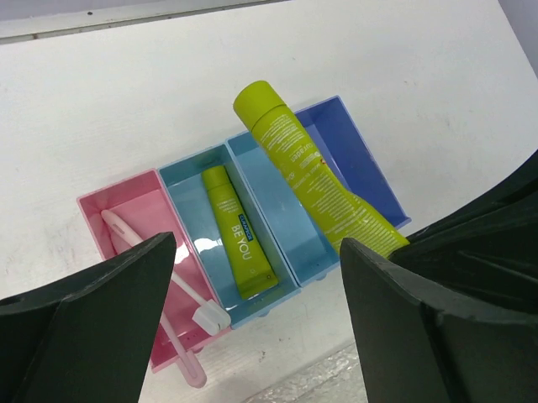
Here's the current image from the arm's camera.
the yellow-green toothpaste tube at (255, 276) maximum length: 15 centimetres
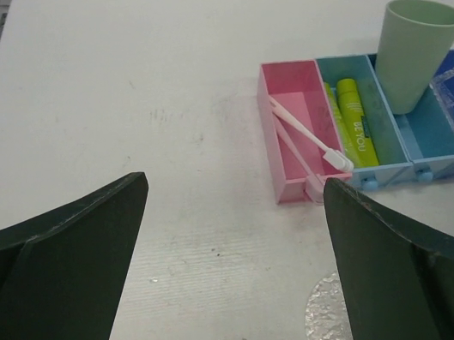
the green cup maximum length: 12 centimetres
